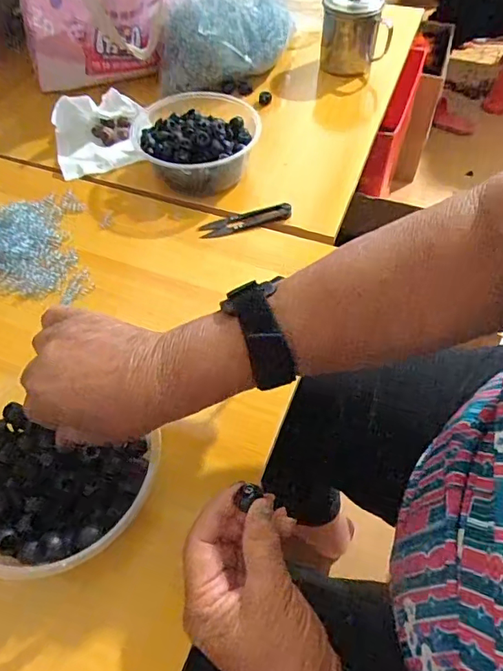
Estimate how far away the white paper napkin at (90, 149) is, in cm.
58.3
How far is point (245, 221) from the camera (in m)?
0.516
